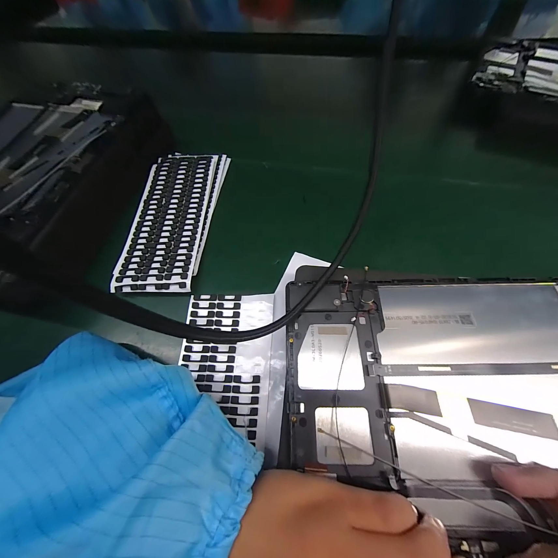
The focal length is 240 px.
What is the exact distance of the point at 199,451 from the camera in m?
0.111

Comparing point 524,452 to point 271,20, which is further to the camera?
point 271,20

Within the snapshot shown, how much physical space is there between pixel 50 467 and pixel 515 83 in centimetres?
54.5

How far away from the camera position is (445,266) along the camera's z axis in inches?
8.33

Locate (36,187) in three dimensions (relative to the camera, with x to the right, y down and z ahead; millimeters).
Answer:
(-199, -75, 197)

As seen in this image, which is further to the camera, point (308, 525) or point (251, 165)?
point (251, 165)

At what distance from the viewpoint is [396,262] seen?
21.5cm

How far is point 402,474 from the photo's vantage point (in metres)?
0.130

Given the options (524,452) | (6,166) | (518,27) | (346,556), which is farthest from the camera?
(518,27)

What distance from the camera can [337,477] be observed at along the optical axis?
5.12 inches

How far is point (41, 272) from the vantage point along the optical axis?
0.638ft

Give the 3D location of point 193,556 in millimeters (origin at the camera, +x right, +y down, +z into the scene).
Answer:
(-34, 111, 96)

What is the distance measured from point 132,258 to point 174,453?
17.0 cm

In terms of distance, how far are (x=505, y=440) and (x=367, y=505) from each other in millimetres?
96

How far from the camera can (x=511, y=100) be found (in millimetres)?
286

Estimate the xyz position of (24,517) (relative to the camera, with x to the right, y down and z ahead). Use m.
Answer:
(-0.100, 0.093, 0.094)

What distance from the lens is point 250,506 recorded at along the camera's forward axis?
109mm

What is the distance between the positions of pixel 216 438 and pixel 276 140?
1.088 ft

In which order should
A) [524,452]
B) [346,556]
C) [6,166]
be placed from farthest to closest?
[6,166] → [524,452] → [346,556]

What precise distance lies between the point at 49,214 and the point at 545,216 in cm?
44.7

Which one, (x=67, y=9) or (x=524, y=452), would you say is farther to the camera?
(x=67, y=9)

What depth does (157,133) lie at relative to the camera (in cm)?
28.0

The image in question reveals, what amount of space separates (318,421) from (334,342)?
4.9cm
